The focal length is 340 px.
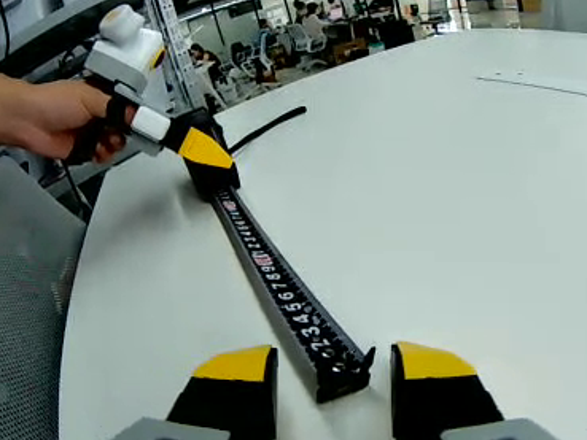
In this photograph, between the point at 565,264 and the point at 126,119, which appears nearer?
the point at 565,264

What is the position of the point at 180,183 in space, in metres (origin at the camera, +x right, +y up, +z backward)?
(-0.144, 0.044, -0.409)

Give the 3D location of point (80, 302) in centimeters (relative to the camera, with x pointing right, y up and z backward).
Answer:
(-19.1, -7.7, -25.0)

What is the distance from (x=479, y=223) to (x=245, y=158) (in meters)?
0.291

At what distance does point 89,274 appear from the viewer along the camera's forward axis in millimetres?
288

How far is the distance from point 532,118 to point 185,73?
41.94 inches

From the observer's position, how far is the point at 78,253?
36.5 cm

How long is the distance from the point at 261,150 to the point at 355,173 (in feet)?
0.545

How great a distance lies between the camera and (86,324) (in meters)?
0.222

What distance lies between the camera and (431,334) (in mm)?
137

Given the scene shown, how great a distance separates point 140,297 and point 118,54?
0.719ft

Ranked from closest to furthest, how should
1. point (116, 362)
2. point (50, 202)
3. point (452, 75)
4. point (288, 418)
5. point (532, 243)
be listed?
point (288, 418) < point (532, 243) < point (116, 362) < point (50, 202) < point (452, 75)

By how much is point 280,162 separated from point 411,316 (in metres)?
0.242

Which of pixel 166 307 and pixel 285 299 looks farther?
pixel 166 307

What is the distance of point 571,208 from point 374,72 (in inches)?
21.08

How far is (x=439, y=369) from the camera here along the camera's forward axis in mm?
85

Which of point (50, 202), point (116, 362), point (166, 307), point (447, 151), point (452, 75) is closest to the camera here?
point (116, 362)

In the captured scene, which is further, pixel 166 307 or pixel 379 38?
pixel 379 38

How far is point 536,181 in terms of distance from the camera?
190mm

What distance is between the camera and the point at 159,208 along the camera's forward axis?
361 millimetres

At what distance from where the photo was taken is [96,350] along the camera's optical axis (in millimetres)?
195

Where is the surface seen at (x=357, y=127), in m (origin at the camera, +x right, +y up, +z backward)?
(0.073, 0.107, -0.373)

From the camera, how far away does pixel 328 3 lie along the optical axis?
4.919 m
